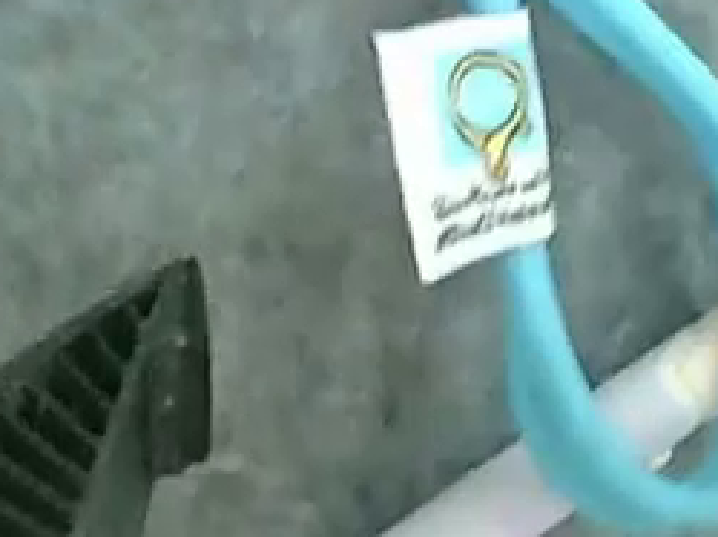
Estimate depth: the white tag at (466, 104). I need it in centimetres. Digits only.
15.5

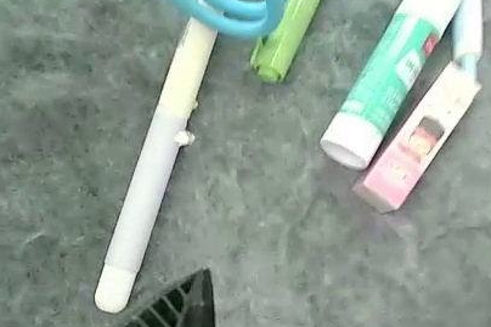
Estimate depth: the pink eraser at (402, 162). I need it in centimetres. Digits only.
19.8

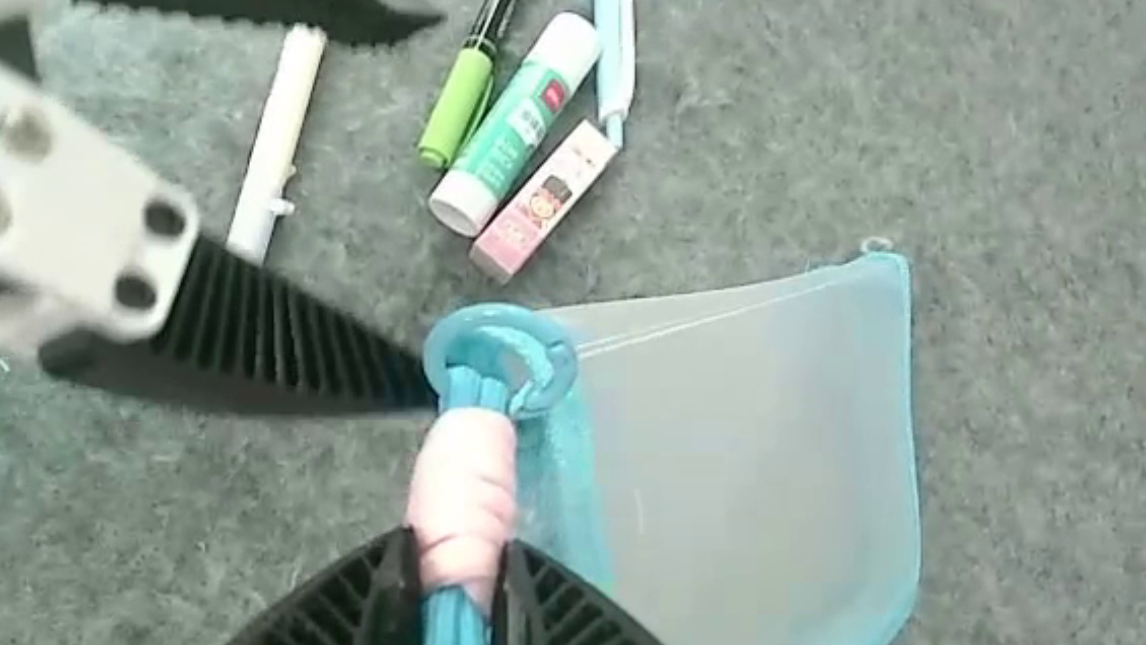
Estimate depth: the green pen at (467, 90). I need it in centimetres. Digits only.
30.4

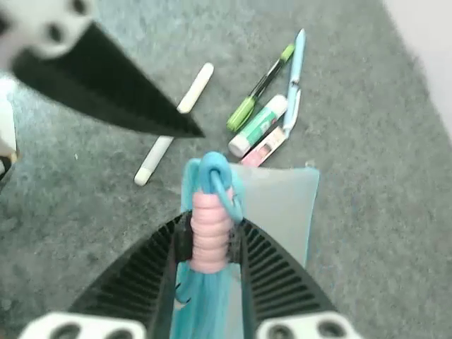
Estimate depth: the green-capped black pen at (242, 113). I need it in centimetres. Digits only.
32.6

